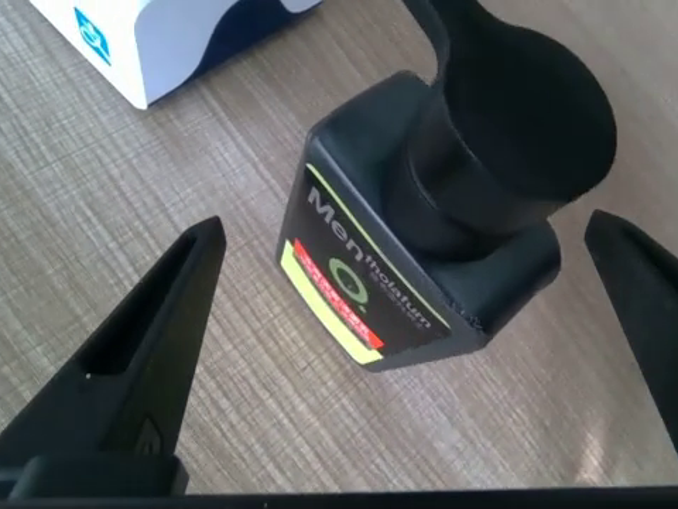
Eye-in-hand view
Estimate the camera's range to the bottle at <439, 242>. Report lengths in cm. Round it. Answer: 9
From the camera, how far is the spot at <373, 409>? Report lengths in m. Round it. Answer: 0.18
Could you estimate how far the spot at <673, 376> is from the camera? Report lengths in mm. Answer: 86
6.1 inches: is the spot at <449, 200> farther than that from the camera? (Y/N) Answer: N
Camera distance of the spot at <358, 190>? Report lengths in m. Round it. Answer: 0.10
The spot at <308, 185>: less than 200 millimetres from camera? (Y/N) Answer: Y
